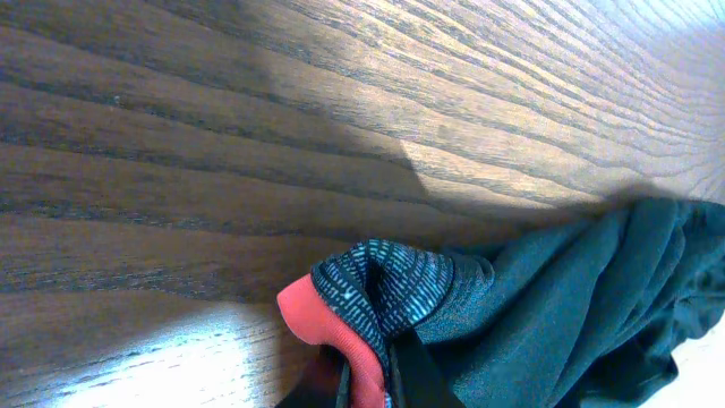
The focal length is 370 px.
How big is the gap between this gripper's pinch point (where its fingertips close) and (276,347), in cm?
2.9

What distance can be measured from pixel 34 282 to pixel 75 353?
0.018 m

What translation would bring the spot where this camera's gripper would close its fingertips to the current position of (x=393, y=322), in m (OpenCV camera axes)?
(0.008, -0.005, -0.007)

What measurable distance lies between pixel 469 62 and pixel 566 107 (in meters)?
0.084

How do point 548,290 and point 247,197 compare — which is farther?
point 548,290

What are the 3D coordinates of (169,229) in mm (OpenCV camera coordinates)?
(-45, 6, 85)

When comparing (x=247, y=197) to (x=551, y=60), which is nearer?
(x=247, y=197)

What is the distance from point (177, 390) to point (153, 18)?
0.087 meters

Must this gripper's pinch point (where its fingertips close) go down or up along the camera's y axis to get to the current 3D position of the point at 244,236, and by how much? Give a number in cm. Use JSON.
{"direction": "up", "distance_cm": 2.5}

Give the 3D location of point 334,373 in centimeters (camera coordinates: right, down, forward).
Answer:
(-0.6, 3.1, 6.8)

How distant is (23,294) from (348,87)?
0.088 m

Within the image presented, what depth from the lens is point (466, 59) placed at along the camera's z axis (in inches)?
5.35

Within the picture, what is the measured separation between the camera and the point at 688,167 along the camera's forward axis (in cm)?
36.6

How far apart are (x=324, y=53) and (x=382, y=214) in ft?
0.176

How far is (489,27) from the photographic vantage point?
0.462ft

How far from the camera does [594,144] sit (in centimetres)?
21.8

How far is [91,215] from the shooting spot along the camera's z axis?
7.5cm

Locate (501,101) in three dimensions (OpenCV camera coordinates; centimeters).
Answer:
(5.7, -4.3, 15.4)

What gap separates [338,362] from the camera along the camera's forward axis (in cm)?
7.2

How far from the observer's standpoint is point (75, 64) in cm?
6.9

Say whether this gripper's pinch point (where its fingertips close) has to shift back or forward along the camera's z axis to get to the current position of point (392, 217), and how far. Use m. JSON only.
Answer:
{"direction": "forward", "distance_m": 0.032}

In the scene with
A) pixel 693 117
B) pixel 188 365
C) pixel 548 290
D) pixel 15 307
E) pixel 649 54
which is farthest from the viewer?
pixel 693 117

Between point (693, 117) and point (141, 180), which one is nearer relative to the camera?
point (141, 180)

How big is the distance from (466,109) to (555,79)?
70mm

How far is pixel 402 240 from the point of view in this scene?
0.436ft

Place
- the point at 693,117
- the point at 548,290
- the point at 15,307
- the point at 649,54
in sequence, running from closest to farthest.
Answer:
the point at 15,307
the point at 548,290
the point at 649,54
the point at 693,117

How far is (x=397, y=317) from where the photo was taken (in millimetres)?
89
